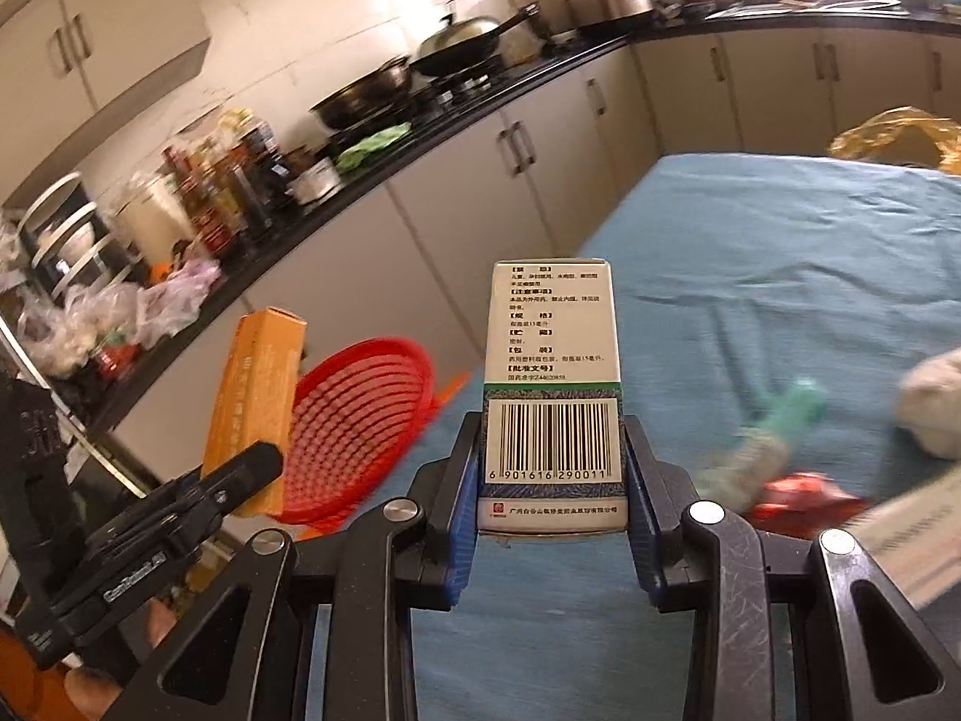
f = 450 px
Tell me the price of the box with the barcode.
Can't tell from the photo.
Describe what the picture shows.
In a kitchen, a black gripper holds a small printed box with a barcode over a table covered in blue cloth, while another gripper at the left holds an orange box near a red mesh basket.
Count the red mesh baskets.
One red mesh basket.
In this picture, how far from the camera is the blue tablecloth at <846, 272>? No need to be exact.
Roughly 290 millimeters
